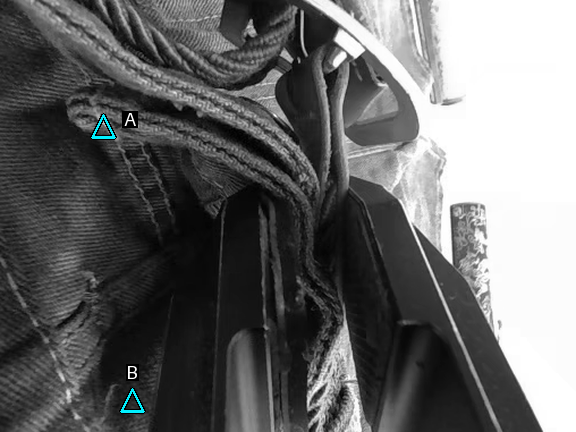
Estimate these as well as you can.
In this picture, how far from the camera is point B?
8.0 centimeters

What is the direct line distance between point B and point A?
4.9 centimeters

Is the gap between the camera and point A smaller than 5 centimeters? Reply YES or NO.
NO

